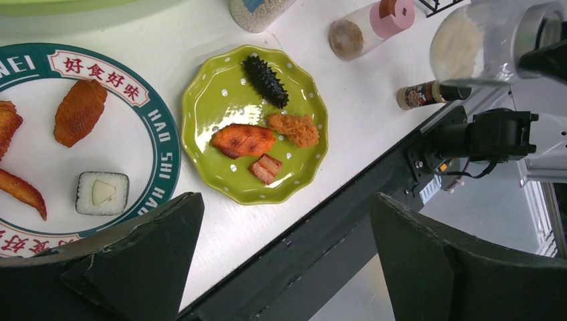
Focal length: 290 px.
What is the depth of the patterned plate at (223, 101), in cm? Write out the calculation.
Physical span ≈ 19.0 cm
Edges: (255, 47), (255, 203)
Span in pixels = 203 - 47 = 156 px
Distance from the camera = focal length × physical span / span in pixels = 290 × 19.0 / 156 = 35.3 cm
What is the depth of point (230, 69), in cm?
34.9
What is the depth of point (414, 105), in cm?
48.8
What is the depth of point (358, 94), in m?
0.460
